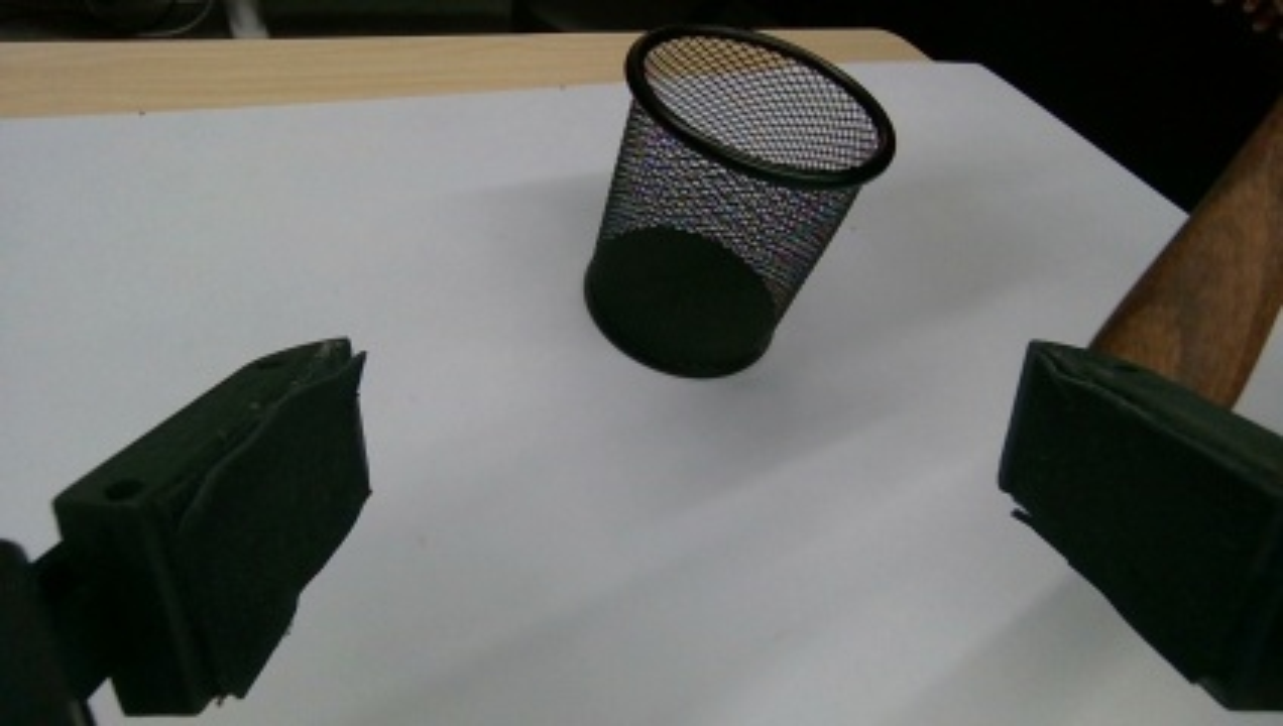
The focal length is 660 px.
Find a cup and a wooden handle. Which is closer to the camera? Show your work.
Cup: at (761, 134), depth ≈ 24.7 cm
Wooden handle: at (1190, 322), depth ≈ 13.8 cm
Compare the depths: 13.8 < 24.7
Closer to the camera: wooden handle
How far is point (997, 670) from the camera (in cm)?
21.3
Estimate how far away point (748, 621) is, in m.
0.20
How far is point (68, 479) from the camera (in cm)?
18.1
